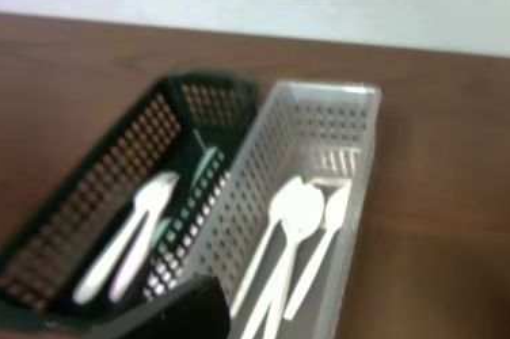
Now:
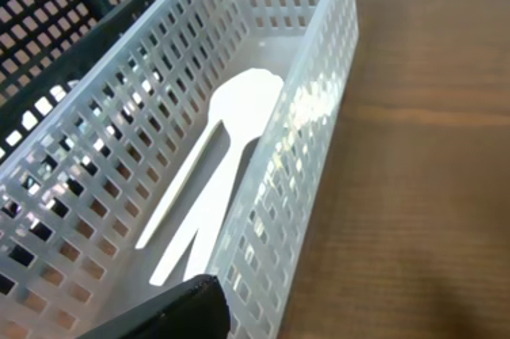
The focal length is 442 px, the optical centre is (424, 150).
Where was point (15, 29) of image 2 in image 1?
[134, 143]
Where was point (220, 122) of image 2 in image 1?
[278, 222]
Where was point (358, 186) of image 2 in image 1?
[374, 279]
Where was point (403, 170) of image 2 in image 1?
[404, 269]
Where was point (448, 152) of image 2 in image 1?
[434, 257]
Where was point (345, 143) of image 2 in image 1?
[365, 244]
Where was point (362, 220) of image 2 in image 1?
[376, 305]
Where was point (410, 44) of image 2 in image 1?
[412, 159]
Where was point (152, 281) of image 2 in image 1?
out of view
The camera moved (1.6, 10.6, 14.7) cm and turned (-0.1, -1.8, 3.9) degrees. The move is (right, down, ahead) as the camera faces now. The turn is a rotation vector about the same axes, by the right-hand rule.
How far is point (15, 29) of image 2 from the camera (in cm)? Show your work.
Match in image 1: (134, 143)
Lens distortion: small
Without the rotation = (134, 143) rotated by (0.1, 1.8, -3.9) degrees = (154, 161)
Parallax in x = 154 − 15 = 139 px
Pixels from centre = 154 − 424 = -270 px
Depth = (focal length × move right − pixels from centre × move ahead) ÷ parallax = (442 × 1.6 − (-270) × 14.7) ÷ 139 = (707.2 − (-3969)) ÷ 139 = 4676.2 ÷ 139 = 33.6 cm
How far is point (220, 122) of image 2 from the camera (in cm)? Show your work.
Match in image 1: (278, 222)
Lens distortion: small
Without the rotation = (278, 222) rotated by (0.1, 1.8, -3.9) degrees = (298, 230)
Parallax in y = 230 − 122 = 108 px
Pixels from centre = 230 − 150 = 80 px
Depth = (focal length × move down − pixels from centre × move ahead) ÷ parallax = (442 × 10.6 − 80 × 14.7) ÷ 108 = (4685.2 − 1176) ÷ 108 = 3509.2 ÷ 108 = 32.5 cm
